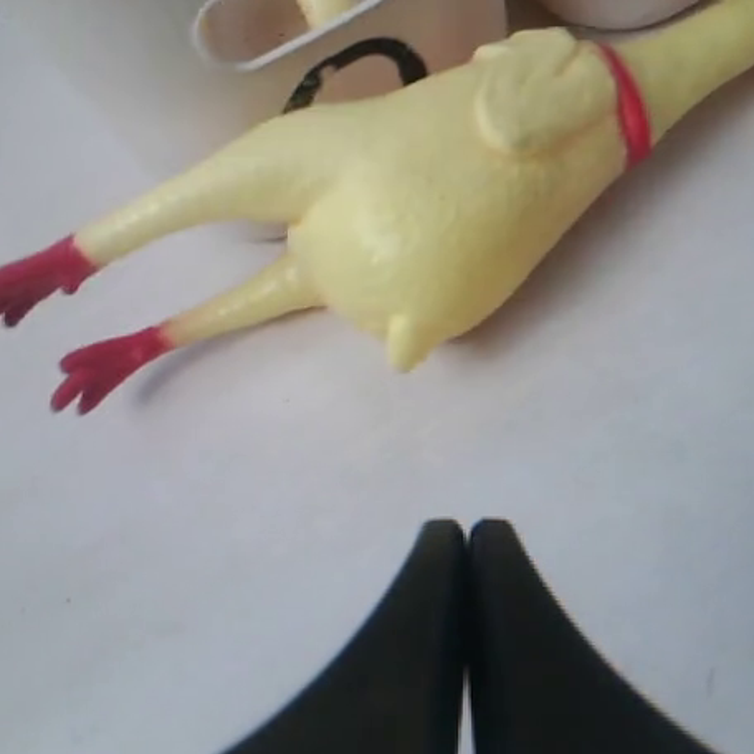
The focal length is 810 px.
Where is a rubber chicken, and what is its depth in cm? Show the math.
Pixel: (420, 215)
Edges: (405, 88), (485, 316)
Apparent span = √((485 - 405)² + (316 - 88)²) = 242 px
Physical span ≈ 7.7 cm
Depth = focal length × physical span / apparent span = 810 × 7.7 / 242 = 25.8 cm
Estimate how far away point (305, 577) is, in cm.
27.6
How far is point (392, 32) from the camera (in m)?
0.290
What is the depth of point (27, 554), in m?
0.296
